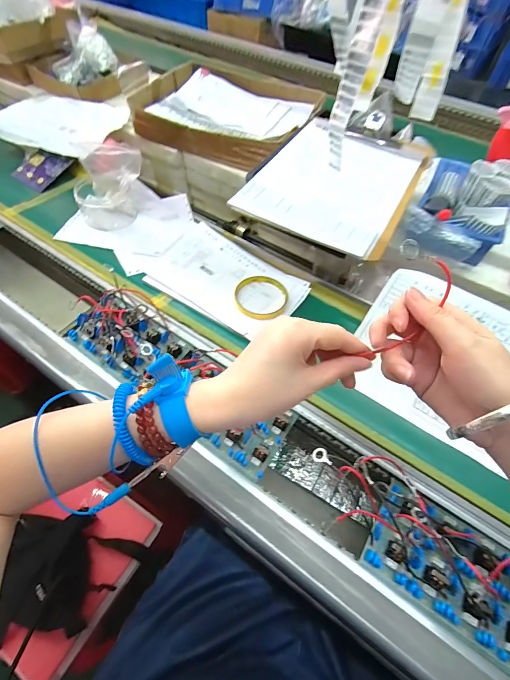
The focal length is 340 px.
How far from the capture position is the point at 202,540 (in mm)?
485

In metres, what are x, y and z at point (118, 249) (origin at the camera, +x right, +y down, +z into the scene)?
(-0.236, -0.158, 0.581)

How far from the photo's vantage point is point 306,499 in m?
0.474

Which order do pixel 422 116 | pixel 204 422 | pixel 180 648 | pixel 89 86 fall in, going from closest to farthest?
pixel 204 422
pixel 180 648
pixel 422 116
pixel 89 86

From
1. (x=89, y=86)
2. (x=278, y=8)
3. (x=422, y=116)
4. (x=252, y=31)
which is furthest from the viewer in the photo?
(x=252, y=31)

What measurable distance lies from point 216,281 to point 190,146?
0.344 metres

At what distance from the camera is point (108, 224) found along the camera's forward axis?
0.631m

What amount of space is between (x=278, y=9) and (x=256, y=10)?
60.0cm

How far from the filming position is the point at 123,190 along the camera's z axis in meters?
0.610

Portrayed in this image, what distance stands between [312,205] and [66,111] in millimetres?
659

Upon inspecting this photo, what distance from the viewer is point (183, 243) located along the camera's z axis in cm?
57.8

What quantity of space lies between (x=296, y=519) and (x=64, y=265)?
528 millimetres

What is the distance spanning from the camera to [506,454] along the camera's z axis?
0.701 feet

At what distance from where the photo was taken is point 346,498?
47.1 centimetres

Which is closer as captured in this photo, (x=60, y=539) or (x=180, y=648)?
(x=180, y=648)

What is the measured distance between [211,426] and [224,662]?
358mm

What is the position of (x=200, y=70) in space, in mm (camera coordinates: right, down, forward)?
(-124, -613, 761)

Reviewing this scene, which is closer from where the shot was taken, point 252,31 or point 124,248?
point 124,248

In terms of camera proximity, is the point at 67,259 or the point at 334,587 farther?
the point at 67,259

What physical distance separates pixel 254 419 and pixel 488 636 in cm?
32.5

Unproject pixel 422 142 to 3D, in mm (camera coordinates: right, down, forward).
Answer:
(292, -345, 585)

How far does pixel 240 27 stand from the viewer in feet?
4.949

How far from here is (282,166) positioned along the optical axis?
523 mm
